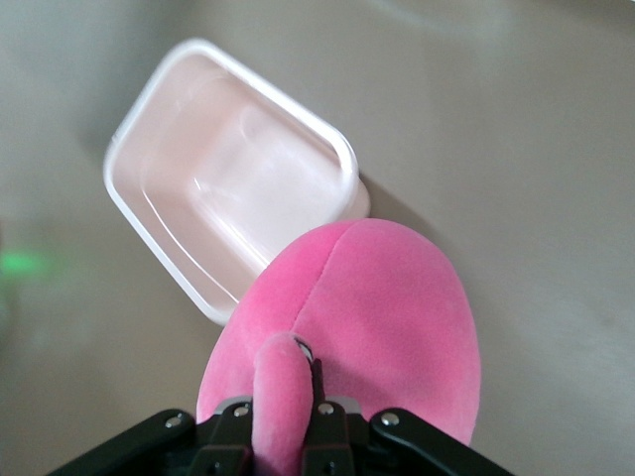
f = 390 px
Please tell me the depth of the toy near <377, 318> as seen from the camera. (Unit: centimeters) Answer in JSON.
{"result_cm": 16.9}

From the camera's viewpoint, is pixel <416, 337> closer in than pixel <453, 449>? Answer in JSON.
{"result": false}

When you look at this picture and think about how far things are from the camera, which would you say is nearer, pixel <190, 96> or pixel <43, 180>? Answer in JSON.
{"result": "pixel <190, 96>"}

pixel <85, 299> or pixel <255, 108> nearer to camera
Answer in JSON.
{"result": "pixel <255, 108>"}

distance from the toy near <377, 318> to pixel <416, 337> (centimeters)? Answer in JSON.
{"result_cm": 2.0}

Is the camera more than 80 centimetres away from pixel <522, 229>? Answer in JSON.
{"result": false}

